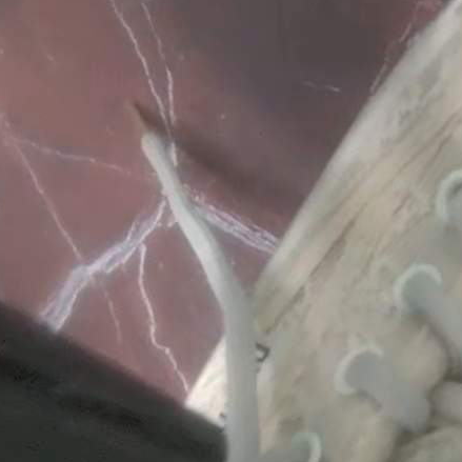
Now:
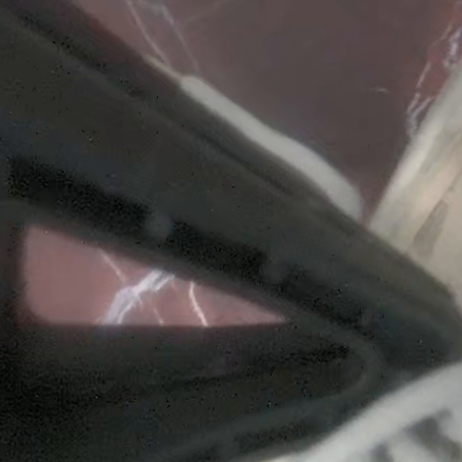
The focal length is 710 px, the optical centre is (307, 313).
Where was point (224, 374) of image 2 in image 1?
moved
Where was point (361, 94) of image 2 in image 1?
[315, 91]
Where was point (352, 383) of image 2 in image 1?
moved
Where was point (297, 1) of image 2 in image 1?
out of view
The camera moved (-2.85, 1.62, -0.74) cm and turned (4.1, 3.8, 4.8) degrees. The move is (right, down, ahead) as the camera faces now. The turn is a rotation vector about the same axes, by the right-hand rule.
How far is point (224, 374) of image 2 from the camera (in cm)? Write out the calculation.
Match in image 1: it moved, so can't triangulate
Depth ≈ 9.8 cm
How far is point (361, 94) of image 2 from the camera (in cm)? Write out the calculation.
Match in image 1: (315, 91)
Lens distortion: small, but non-square pixels can throw off triangulation
Depth ≈ 19.2 cm
